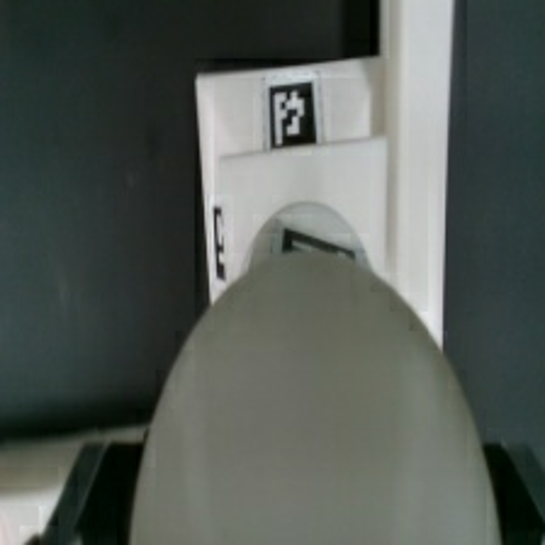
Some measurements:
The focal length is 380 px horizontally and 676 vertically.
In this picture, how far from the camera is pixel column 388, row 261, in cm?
about 17.4 centimeters
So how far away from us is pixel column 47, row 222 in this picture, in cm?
about 18.9 centimeters
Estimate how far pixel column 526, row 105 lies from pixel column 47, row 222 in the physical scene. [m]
about 0.237 meters
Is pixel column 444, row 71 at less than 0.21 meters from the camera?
yes
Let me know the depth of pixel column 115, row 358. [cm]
about 20.1 centimeters
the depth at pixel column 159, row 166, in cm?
about 18.7 centimeters
